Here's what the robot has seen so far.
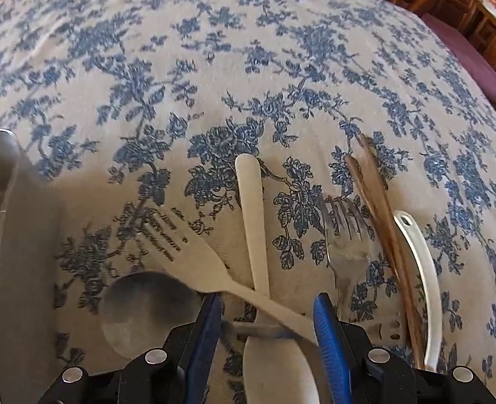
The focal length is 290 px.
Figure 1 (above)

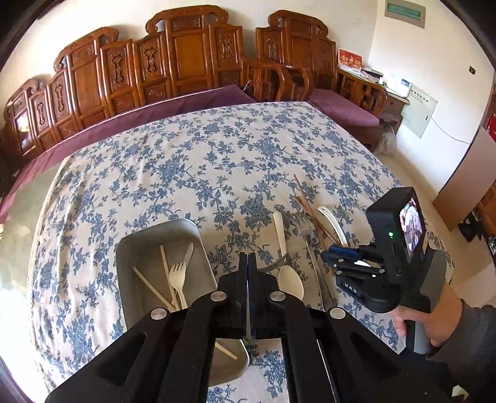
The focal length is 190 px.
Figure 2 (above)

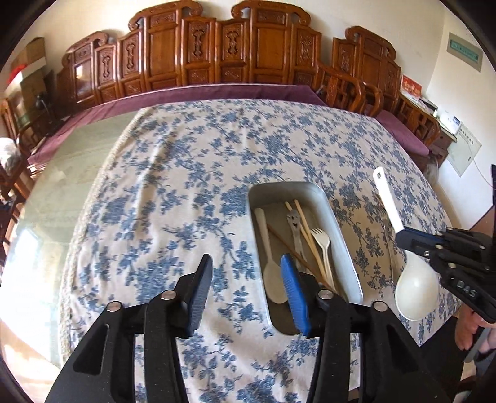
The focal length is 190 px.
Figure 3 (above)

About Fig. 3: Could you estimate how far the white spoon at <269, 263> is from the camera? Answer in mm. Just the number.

258

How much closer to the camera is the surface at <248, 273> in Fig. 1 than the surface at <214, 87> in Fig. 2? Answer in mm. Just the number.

900

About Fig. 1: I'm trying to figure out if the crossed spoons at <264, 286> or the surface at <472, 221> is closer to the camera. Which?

crossed spoons at <264, 286>

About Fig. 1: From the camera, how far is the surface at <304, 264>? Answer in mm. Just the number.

150

